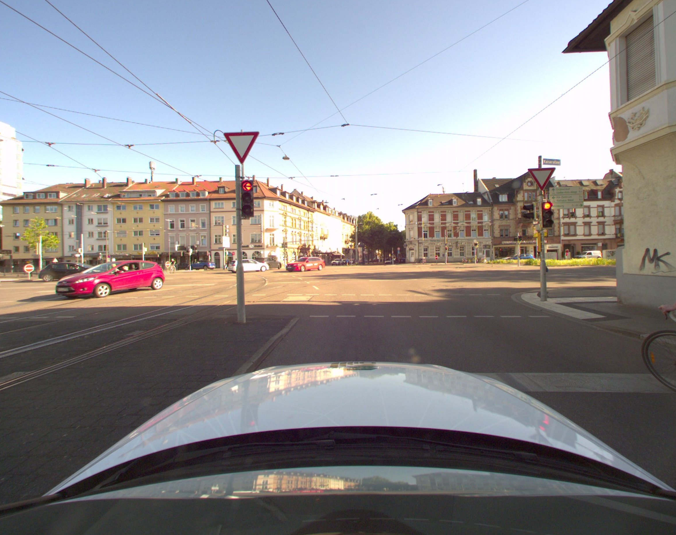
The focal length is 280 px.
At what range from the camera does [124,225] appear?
6011 cm

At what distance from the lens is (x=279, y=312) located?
7601 millimetres

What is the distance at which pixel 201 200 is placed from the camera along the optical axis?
58662 millimetres

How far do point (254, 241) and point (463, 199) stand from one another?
147 feet

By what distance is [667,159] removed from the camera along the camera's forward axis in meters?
5.95

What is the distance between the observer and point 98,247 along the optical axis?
2424 inches

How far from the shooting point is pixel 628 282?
278 inches

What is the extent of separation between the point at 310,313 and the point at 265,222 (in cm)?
5376

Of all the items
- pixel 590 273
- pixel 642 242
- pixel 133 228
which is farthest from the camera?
pixel 133 228

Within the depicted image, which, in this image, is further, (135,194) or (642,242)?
(135,194)

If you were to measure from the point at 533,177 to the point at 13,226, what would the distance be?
9136 cm

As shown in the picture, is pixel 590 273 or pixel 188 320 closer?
pixel 188 320

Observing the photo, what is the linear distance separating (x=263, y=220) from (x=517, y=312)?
183 ft

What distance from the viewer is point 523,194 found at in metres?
54.3

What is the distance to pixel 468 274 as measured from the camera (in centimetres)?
1951

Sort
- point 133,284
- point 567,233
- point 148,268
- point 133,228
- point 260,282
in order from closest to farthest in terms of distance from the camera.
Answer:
1. point 133,284
2. point 148,268
3. point 260,282
4. point 567,233
5. point 133,228

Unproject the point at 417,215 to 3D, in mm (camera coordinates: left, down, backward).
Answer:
(-16477, -10604, -56473)

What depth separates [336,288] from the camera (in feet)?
42.8

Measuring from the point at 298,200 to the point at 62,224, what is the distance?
161 ft

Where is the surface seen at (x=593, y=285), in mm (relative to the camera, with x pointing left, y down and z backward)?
(-11830, 795, -12530)

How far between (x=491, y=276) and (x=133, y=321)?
1827 cm

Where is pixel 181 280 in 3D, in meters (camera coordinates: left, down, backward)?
(10.84, 0.87, -20.15)

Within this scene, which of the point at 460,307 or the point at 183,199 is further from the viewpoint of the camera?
the point at 183,199
